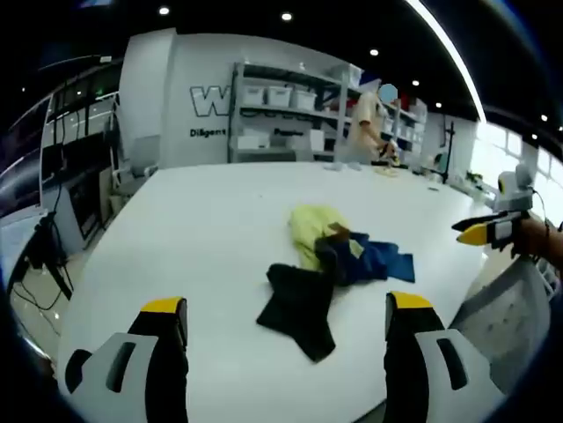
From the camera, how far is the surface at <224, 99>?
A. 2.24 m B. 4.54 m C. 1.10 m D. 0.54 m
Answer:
A
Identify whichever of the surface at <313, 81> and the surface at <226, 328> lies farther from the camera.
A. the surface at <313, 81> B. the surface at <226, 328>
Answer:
A
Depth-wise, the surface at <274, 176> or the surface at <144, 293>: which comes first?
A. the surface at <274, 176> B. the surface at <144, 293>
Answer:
B
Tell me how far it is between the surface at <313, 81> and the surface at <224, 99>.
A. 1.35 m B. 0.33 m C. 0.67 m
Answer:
A
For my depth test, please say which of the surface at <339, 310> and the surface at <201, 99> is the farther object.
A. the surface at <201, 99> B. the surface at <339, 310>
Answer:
A
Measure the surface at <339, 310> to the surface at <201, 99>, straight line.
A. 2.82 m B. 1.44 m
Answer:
A
